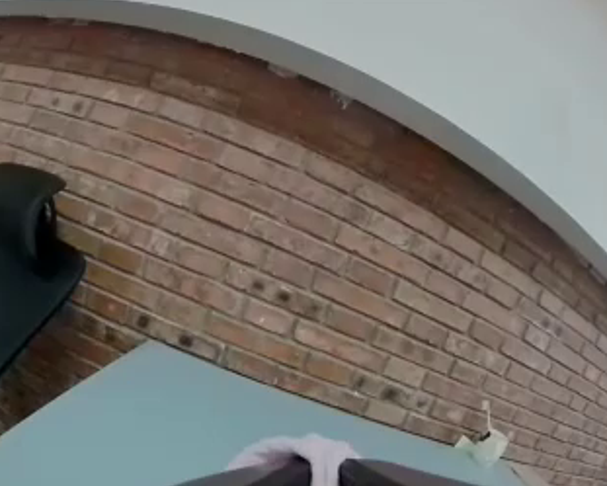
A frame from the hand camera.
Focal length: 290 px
<question>How much distance separates the camera from the spot at pixel (535,285)?</question>
<answer>0.689 metres</answer>
<question>What's the z-distance of the spot at pixel (334,371) from the camera?</question>
<answer>0.630 metres</answer>
<question>If you stretched a string from the spot at pixel (233,334) straight to the spot at pixel (535,285), how long would it be?</question>
<answer>0.819 metres</answer>
<question>I want to know how far the spot at pixel (445,215) is from the spot at pixel (162,297).</question>
<answer>0.685 metres</answer>
